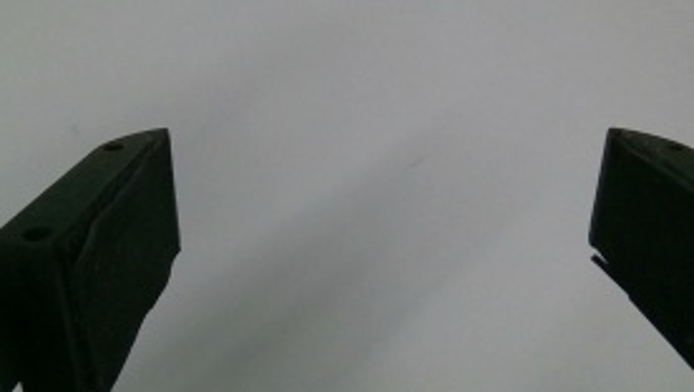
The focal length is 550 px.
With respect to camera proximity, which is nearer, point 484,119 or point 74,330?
point 74,330

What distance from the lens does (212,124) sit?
18.1 centimetres

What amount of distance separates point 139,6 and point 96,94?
0.038 metres

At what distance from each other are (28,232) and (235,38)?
140 mm

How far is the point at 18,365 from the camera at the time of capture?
0.231ft

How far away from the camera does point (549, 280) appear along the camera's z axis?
0.623 ft

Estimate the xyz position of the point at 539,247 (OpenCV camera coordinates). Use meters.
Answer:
(0.068, 0.018, 0.193)

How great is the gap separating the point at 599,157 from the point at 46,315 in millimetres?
201

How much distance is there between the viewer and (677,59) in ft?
0.788

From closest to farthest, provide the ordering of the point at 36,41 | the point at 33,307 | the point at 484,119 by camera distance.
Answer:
1. the point at 33,307
2. the point at 36,41
3. the point at 484,119

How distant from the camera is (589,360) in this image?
0.184m

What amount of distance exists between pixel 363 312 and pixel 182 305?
0.054m

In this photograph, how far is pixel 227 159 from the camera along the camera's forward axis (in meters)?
0.178

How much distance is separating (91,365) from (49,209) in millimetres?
21

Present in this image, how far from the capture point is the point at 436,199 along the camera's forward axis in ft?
0.624

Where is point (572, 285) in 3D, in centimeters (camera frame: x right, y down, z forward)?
(7.8, 3.1, 19.1)

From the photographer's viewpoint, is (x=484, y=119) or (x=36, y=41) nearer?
(x=36, y=41)

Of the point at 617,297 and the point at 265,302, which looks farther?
the point at 617,297

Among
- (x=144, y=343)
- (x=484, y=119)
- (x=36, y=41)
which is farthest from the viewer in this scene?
(x=484, y=119)

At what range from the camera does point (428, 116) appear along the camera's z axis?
20.1 centimetres

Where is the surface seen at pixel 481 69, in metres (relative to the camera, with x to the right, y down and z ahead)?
(0.054, -0.051, 0.214)

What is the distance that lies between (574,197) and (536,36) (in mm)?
72

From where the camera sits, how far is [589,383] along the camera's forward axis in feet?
0.594
